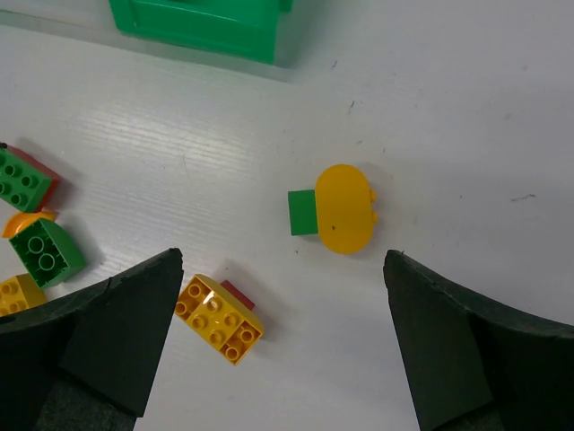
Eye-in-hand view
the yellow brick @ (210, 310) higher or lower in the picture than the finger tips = lower
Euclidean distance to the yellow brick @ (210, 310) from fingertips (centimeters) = 12.0
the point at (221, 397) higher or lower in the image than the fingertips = lower
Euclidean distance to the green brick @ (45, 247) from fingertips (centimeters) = 22.5
